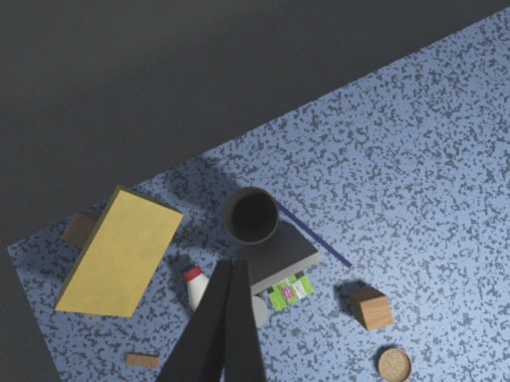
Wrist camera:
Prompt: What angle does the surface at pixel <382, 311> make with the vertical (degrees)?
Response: about 90°

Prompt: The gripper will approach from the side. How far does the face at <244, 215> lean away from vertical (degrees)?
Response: about 90°

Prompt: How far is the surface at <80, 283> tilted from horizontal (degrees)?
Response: about 36°

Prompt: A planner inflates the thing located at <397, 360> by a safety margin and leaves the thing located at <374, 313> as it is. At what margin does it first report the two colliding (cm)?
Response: about 5.5 cm

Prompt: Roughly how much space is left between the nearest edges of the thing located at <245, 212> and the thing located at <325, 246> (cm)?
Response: about 1.2 cm

